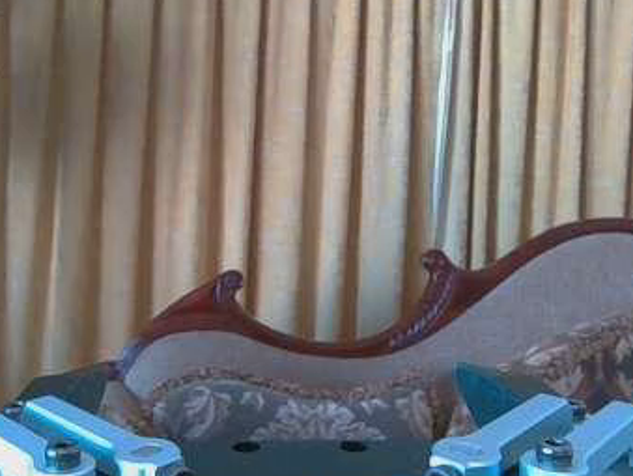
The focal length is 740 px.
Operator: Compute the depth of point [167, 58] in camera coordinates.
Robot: 8.0 feet.
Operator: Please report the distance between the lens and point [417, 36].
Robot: 8.4 feet.
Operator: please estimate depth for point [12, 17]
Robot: 7.8 feet.
